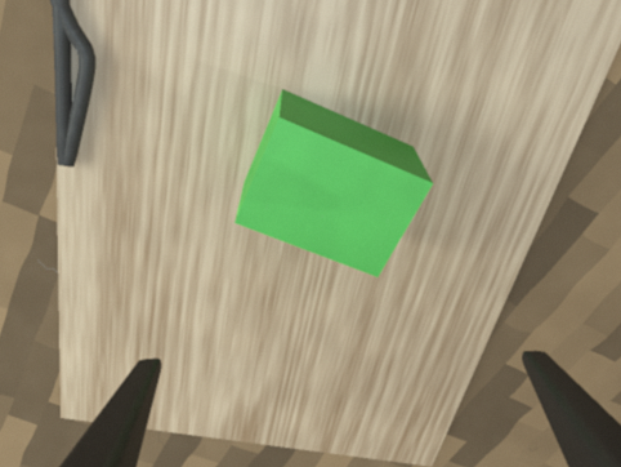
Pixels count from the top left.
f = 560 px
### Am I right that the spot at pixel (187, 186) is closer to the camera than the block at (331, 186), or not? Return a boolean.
false

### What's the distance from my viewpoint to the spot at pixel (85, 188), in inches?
~9.1 in

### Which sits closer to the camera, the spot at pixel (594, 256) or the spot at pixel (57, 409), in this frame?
the spot at pixel (594, 256)

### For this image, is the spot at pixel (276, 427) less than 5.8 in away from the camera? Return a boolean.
false

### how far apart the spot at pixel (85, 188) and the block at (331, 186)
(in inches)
~4.3 in

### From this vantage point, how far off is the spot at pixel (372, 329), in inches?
~10.5 in

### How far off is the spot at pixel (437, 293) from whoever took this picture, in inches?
~10.1 in

